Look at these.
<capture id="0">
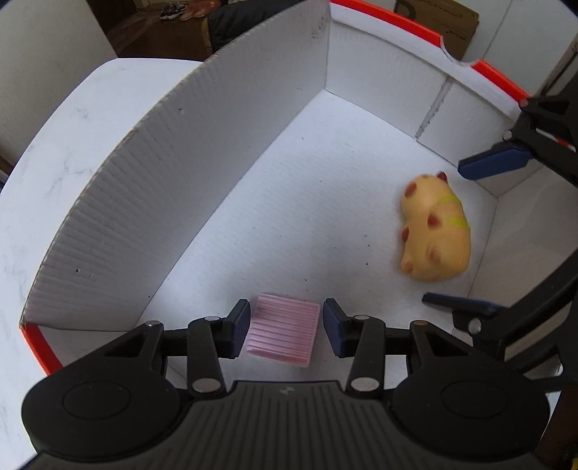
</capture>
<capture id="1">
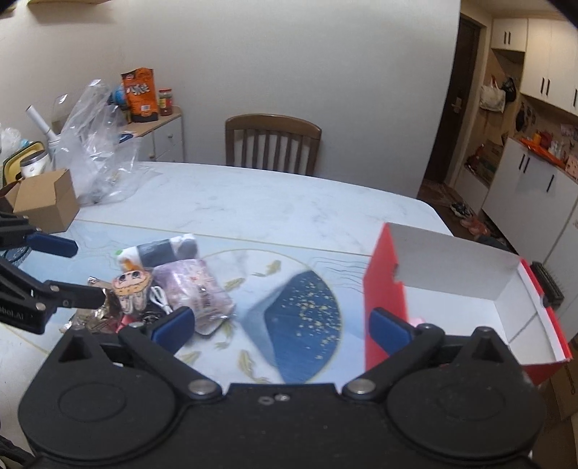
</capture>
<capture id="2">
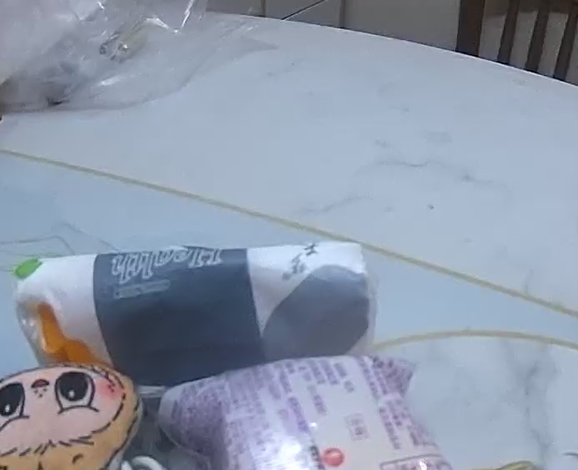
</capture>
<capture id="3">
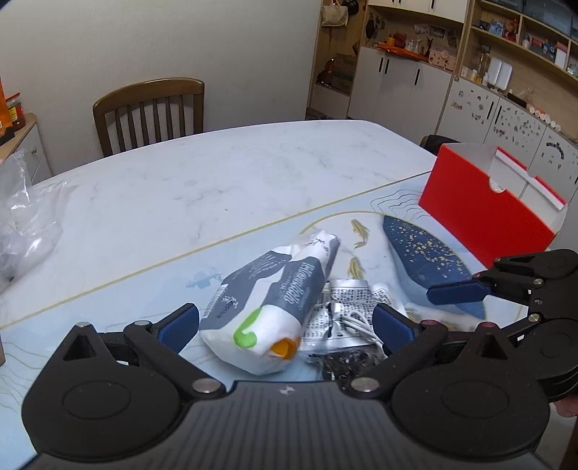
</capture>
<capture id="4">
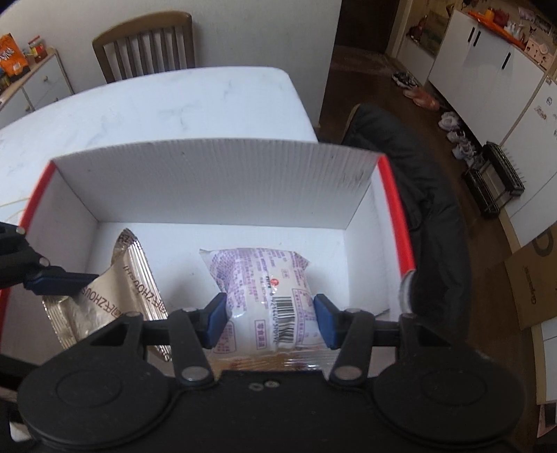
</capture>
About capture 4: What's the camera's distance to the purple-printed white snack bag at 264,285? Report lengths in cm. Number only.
13.4

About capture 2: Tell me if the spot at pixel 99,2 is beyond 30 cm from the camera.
Yep

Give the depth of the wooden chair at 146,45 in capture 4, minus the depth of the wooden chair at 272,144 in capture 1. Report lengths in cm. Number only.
-47.8

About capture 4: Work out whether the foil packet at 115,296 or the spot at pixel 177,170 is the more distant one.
spot at pixel 177,170

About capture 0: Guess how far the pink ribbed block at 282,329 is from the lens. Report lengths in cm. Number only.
17.0

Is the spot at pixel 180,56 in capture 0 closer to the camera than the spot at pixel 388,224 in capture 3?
Nope

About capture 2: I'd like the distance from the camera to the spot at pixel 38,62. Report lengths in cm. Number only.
45.8

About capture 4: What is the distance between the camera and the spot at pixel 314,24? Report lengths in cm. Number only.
80.3

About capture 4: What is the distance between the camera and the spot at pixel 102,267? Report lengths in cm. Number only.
22.6

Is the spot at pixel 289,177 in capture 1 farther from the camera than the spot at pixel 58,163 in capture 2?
Yep

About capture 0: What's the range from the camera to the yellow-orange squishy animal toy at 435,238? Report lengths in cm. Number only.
14.0

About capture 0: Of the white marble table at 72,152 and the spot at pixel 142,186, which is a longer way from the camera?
white marble table at 72,152

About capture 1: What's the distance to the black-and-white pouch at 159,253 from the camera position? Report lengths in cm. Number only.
31.9

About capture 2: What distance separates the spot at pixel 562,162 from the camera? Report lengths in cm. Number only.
37.6

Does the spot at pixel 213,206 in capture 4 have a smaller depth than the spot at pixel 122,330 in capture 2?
Nope

